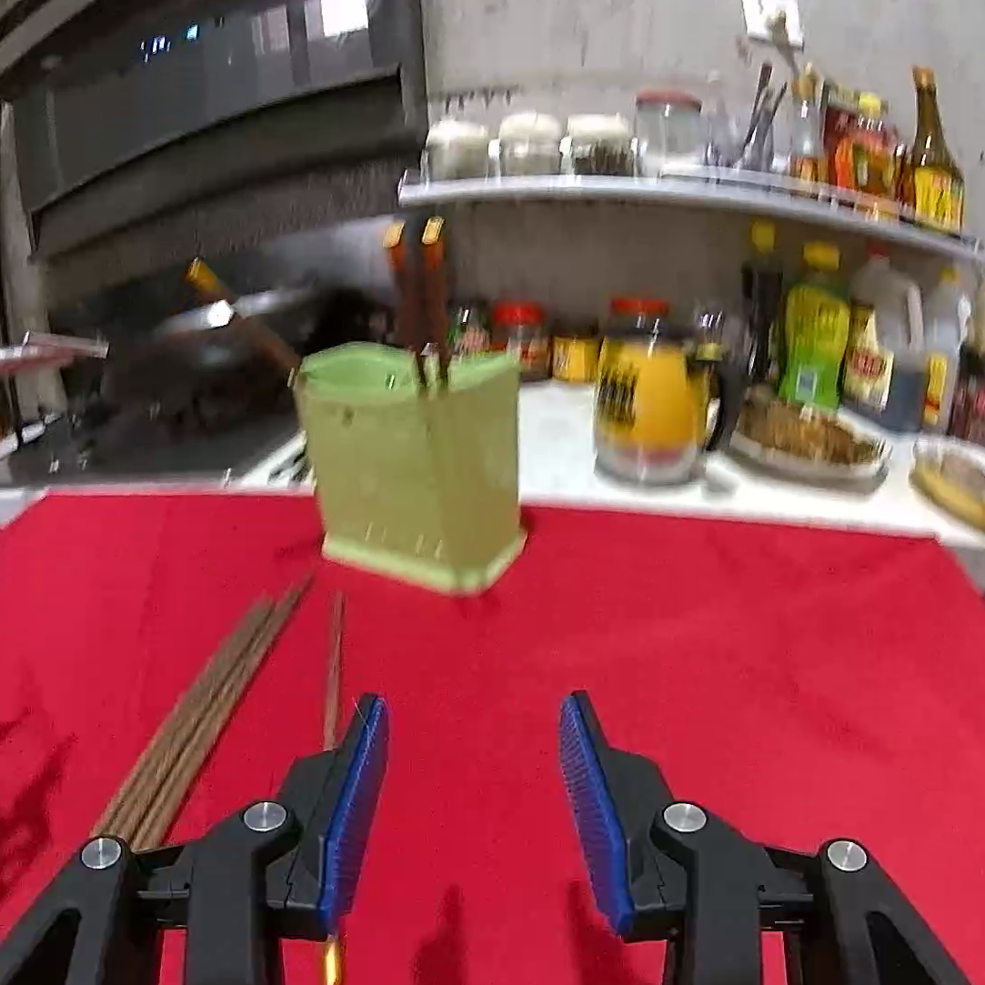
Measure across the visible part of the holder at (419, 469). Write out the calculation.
True size ≈ 13.9 cm
Edges: (312, 473), (518, 464)
Apparent size = √((518 - 312)² + (473 - 464)²) = 206 px
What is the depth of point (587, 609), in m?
0.33
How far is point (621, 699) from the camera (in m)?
0.27
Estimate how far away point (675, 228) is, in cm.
63.9
